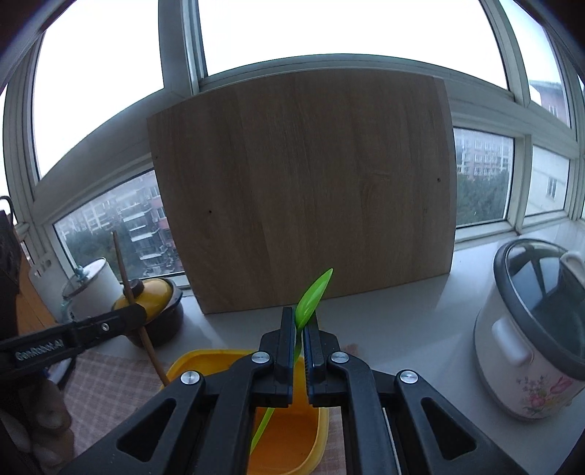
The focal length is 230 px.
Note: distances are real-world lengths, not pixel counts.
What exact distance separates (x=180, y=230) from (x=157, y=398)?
1.224 ft

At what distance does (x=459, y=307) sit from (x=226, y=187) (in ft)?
1.54

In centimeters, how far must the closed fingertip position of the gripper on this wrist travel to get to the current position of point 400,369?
24.6

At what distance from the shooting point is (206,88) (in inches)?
12.55

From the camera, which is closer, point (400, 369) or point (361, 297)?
point (400, 369)

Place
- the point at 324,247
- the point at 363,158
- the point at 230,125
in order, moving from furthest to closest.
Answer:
the point at 324,247 > the point at 363,158 > the point at 230,125

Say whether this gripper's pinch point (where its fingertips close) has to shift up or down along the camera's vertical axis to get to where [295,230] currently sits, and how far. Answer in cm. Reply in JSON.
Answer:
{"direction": "up", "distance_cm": 7.6}

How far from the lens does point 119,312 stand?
0.12 meters

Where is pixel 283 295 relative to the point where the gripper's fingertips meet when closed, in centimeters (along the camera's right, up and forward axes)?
(-2.1, -4.3, 29.7)

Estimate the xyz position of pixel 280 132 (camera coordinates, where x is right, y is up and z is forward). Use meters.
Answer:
(-0.021, 0.187, 0.310)

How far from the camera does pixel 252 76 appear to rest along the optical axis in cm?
31.9

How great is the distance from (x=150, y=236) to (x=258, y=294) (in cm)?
35.8

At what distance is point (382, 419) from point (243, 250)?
36.2cm

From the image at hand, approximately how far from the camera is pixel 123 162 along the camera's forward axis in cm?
33.8

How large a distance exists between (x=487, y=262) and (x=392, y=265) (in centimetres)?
29.5

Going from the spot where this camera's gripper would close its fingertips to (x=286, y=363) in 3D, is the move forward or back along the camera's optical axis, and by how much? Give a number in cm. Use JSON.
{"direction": "back", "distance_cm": 5.2}

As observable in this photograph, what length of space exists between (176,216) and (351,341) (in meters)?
0.37

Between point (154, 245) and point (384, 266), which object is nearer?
point (384, 266)

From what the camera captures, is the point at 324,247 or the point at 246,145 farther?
the point at 324,247

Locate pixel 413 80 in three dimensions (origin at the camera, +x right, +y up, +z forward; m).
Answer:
(0.209, 0.305, 0.264)

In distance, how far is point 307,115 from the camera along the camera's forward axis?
30.0cm

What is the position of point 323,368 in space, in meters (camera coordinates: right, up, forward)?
(0.011, -0.042, 0.075)

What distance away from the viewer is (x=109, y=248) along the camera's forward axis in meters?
0.52

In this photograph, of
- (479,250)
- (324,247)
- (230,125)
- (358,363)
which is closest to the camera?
(358,363)

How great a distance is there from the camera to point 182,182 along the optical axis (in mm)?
340

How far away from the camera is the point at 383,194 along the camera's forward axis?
13.85 inches

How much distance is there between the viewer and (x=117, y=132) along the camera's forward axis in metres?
0.30
